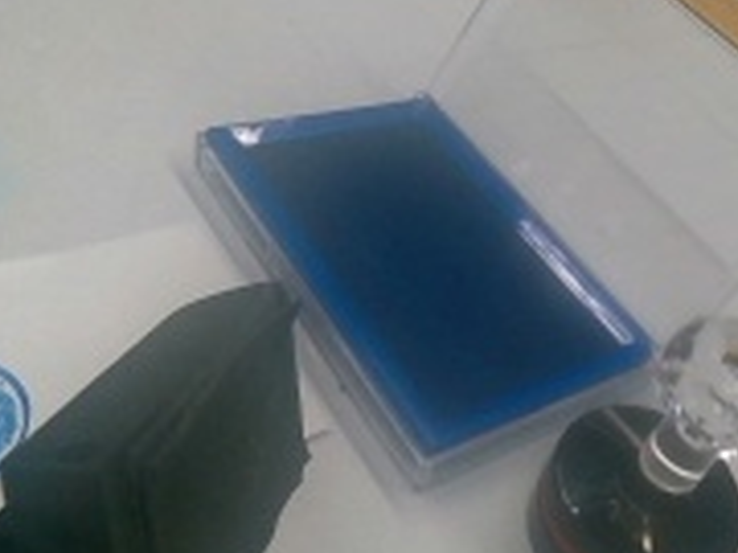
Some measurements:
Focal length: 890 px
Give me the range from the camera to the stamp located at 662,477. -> about 20.0 centimeters
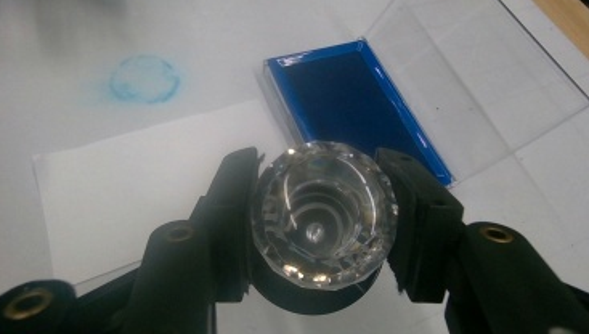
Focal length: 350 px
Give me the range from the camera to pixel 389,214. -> about 8.3 centimeters
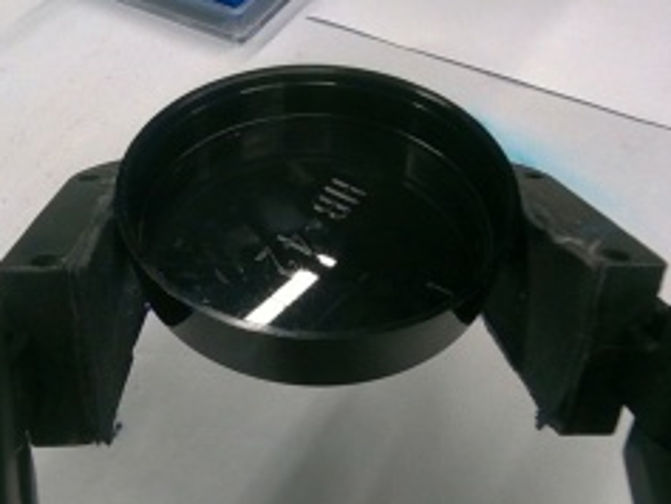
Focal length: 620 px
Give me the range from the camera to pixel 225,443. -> about 13.4 centimeters
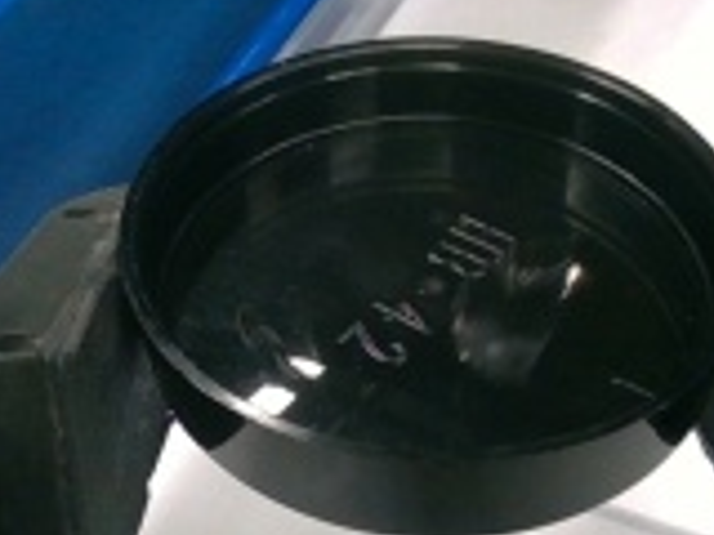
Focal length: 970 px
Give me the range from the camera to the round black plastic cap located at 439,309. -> about 8.6 centimeters
